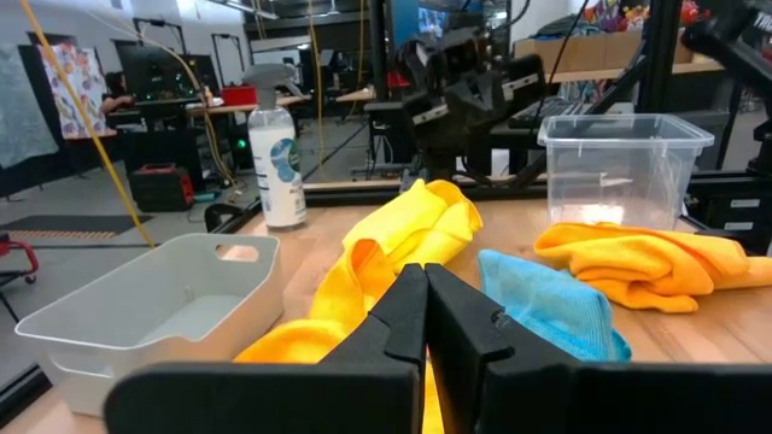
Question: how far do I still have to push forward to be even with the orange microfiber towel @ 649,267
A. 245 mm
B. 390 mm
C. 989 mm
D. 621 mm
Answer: A.

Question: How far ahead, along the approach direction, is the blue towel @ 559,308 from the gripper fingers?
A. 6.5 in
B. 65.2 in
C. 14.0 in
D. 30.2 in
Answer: A.

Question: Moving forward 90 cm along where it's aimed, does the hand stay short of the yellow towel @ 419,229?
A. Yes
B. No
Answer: B.

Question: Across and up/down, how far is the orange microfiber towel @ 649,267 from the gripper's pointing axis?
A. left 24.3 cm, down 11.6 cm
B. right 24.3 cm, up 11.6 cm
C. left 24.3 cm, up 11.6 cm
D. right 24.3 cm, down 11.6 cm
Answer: D.

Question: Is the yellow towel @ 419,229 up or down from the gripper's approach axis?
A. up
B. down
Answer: B.

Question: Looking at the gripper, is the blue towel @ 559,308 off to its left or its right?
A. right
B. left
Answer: A.

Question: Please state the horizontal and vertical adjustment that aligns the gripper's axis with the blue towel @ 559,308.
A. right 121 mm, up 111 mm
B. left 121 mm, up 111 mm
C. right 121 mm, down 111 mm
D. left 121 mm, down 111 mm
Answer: C.

